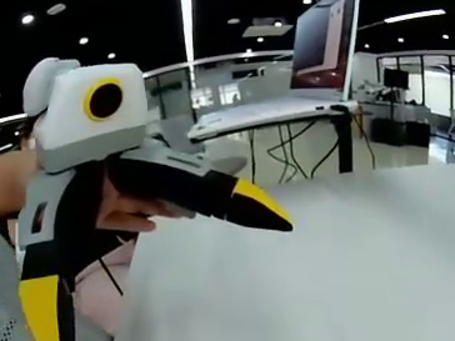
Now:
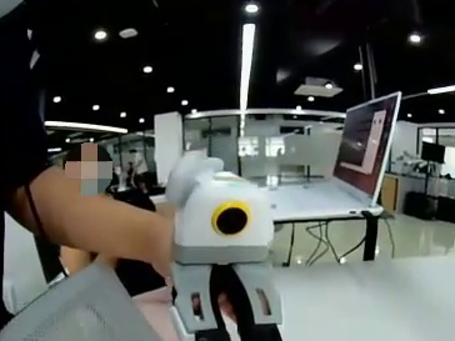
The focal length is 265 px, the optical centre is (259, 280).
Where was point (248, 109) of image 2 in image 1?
[196, 60]
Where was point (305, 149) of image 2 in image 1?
[261, 91]
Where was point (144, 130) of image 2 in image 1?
hidden
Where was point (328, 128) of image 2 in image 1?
[282, 67]
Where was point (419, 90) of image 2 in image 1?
[375, 20]
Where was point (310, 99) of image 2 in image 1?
[260, 40]
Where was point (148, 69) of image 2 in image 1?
[83, 40]
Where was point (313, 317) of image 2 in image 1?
[287, 242]
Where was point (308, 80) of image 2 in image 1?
[255, 21]
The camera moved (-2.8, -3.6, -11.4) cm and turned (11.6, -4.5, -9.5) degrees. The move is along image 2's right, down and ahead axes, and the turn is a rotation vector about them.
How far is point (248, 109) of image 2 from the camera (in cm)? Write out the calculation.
In image 1: (196, 60)
Lens distortion: too large to triangulate
Depth ≈ 479.2 cm
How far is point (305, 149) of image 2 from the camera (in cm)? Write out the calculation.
In image 1: (261, 91)
Lens distortion: too large to triangulate
Depth ≈ 490.1 cm
